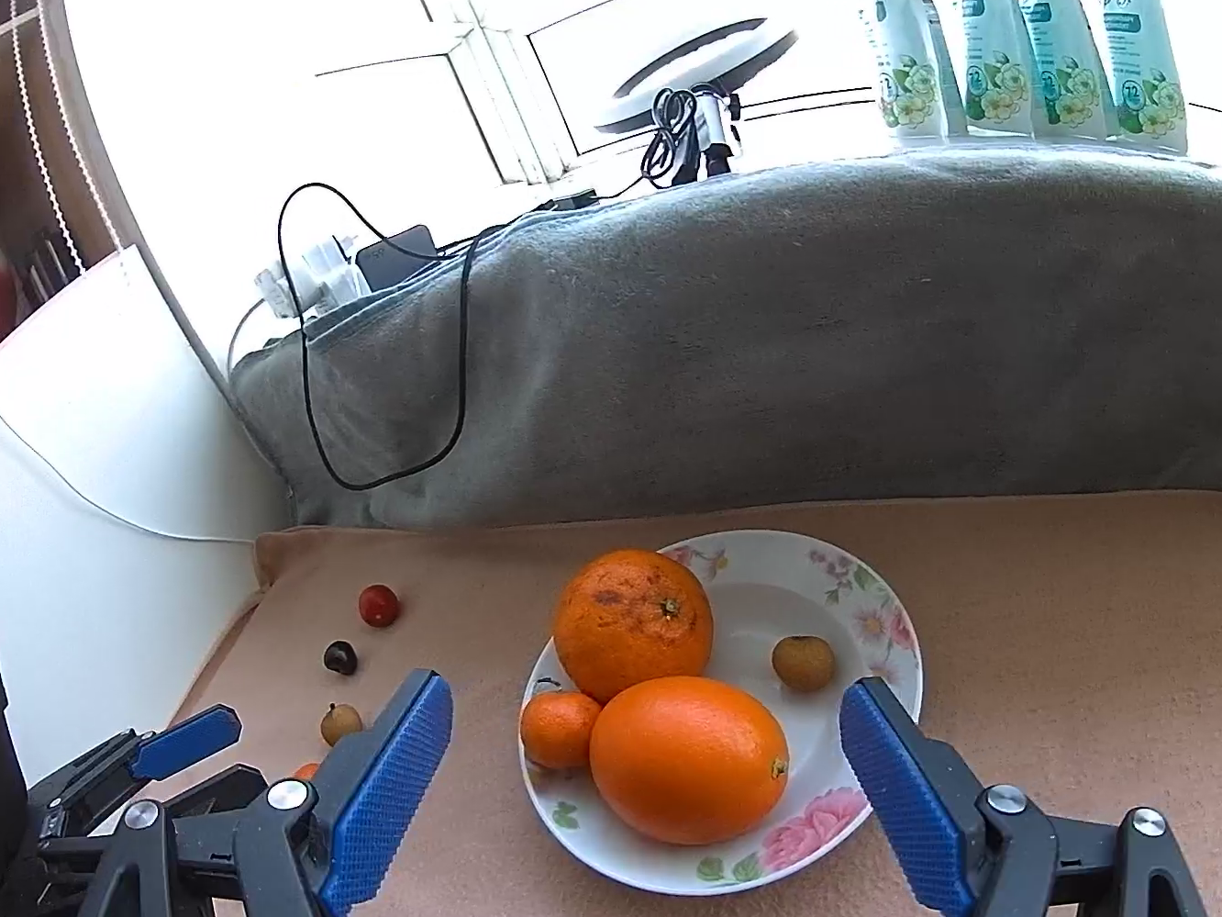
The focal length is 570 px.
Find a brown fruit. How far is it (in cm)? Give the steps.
Position in the image: (803, 664)
Opposite edges: (772, 664), (835, 664)
Apparent size = 835 - 772 = 63 px
Physical size ≈ 2.8 cm
Depth = focal length × physical size / apparent size = 570 × 2.8 / 63 = 25.3 cm
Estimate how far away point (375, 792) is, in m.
0.076
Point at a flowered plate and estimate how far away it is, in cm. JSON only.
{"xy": [772, 585], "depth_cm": 27.5}
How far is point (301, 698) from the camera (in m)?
0.360
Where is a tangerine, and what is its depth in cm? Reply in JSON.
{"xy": [691, 759], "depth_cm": 17.6}
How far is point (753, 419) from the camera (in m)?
0.268
